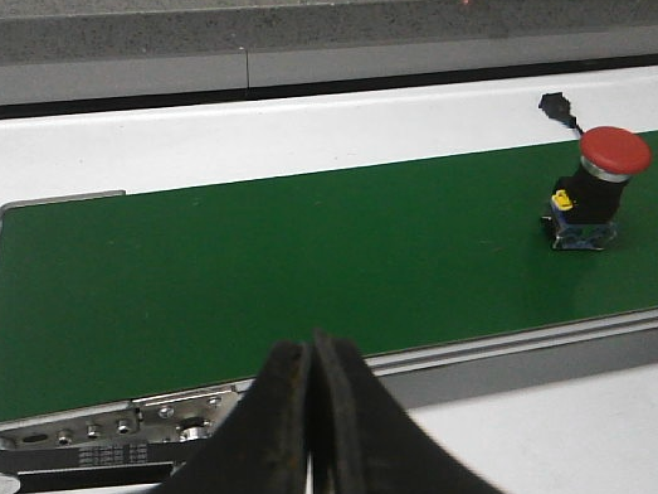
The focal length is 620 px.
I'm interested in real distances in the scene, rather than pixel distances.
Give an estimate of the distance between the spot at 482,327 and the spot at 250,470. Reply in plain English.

The Euclidean distance from the spot at 482,327 to the spot at 250,470 measures 11.9 in.

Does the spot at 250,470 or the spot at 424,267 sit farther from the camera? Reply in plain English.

As for the spot at 250,470 and the spot at 424,267, the farther away is the spot at 424,267.

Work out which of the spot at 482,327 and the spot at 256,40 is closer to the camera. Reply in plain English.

Between the spot at 482,327 and the spot at 256,40, the one closer to the camera is the spot at 482,327.

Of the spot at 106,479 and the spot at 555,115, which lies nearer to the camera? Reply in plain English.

Between the spot at 106,479 and the spot at 555,115, the one more in the foreground is the spot at 106,479.

